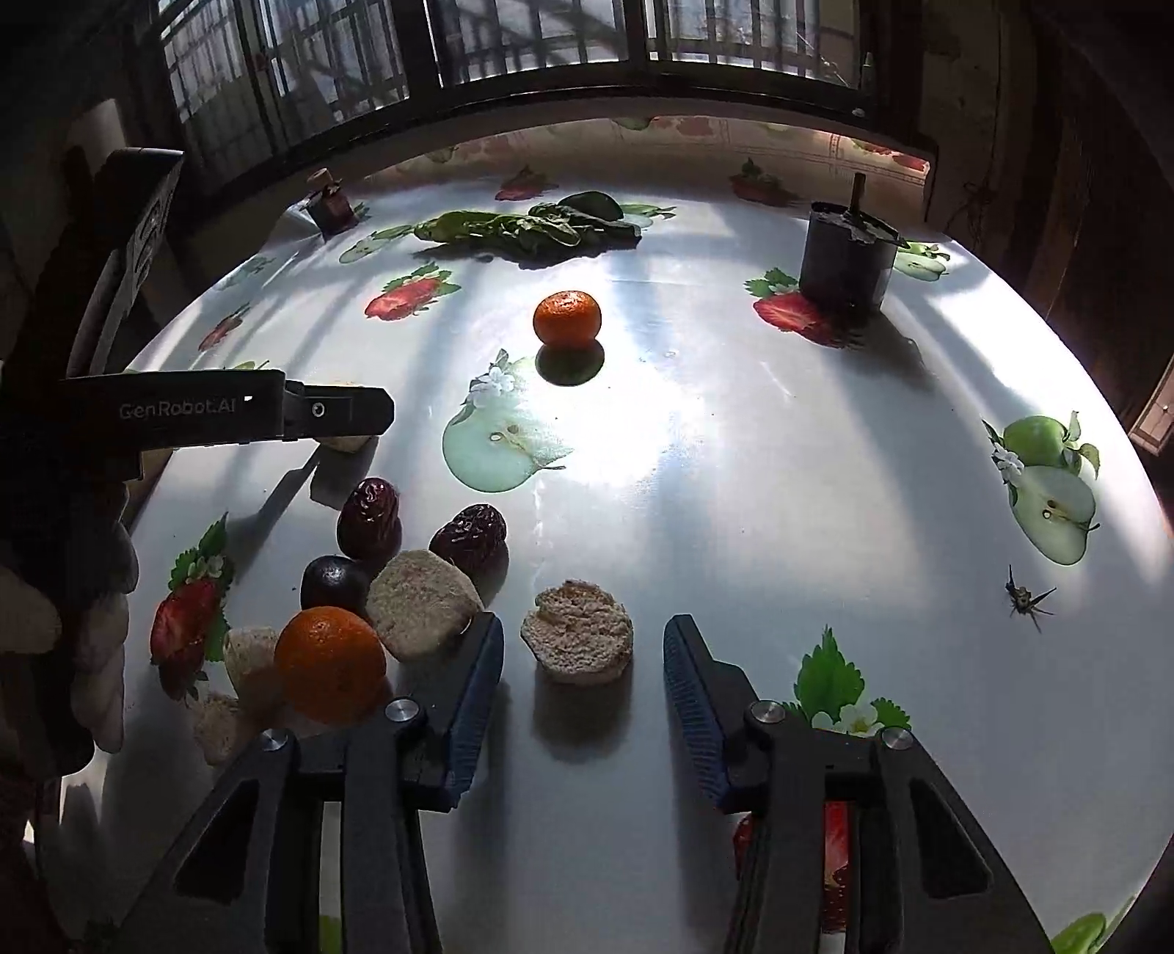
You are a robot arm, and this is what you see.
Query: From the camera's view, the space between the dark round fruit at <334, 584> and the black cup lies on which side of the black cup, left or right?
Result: left
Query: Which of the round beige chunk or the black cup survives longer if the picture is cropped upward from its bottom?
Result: the black cup
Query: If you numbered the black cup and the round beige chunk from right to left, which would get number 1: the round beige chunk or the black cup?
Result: the black cup
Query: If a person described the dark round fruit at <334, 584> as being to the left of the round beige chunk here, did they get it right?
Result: yes
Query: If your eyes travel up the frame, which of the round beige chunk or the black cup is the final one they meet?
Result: the black cup
